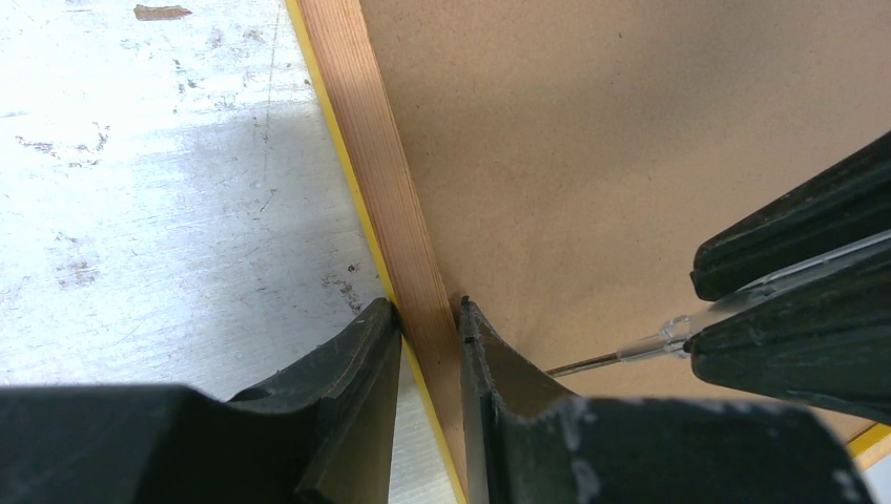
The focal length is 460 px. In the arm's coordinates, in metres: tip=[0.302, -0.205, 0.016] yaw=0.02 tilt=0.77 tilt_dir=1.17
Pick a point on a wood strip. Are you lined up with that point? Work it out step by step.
Wood strip: at (407, 235)
Where the gripper would land if lowered straight down: (427, 309)
Error right in the image ≈ -0.009 m
Error up in the image ≈ 0.025 m
Image right, in the arm's axes = (cos(yaw), sin(yaw)) = (cos(0.02), sin(0.02)) = (1.000, 0.020)
Image up, in the arm's axes = (-sin(yaw), cos(yaw)) = (-0.020, 1.000)
Move = error right · image right + error up · image up = -0.009 · (1.000, 0.020) + 0.025 · (-0.020, 1.000) = (-0.009, 0.025) m
New position = tip + move = (0.302, -0.205) + (-0.009, 0.025) = (0.293, -0.180) m
Distance to move = √((-0.009)² + 0.025²) = 0.027 m
Lined up (within 0.02 m)? 0.027 ≥ 0.02, so no
